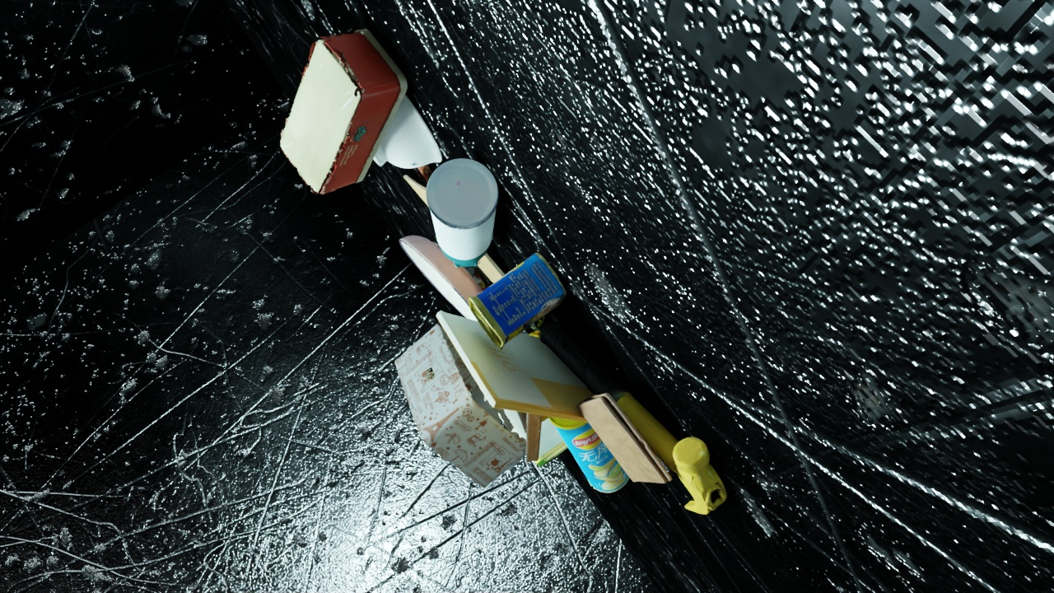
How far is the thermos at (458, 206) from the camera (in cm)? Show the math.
Edge pixels: (462, 158), (462, 267)
Real size across the line of sight ≈ 11.5 cm
Size in pixels = 267 - 158 = 109 px
Focal length ≈ 760 px
Depth = focal length × real size / size in pixels = 760 × 11.5 / 109 = 80.2 cm
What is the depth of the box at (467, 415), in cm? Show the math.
Edge pixels: (406, 349), (499, 475)
Real size across the line of sight ≈ 19.5 cm
Size in pixels = √((499 - 406)² + (475 - 349)²) = 157 px
Depth = focal length × real size / size in pixels = 760 × 19.5 / 157 = 94.4 cm
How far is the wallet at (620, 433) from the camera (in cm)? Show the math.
Edge pixels: (592, 395), (660, 484)
Real size across the line of sight ≈ 11.0 cm
Size in pixels = √((660 - 592)² + (484 - 395)²) = 112 px
Depth = focal length × real size / size in pixels = 760 × 11.0 / 112 = 74.6 cm
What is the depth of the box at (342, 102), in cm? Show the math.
Edge pixels: (376, 40), (306, 184)
Real size across the line of sight ≈ 17.0 cm
Size in pixels = √((376 - 306)² + (184 - 40)²) = 160 px
Depth = focal length × real size / size in pixels = 760 × 17.0 / 160 = 80.8 cm
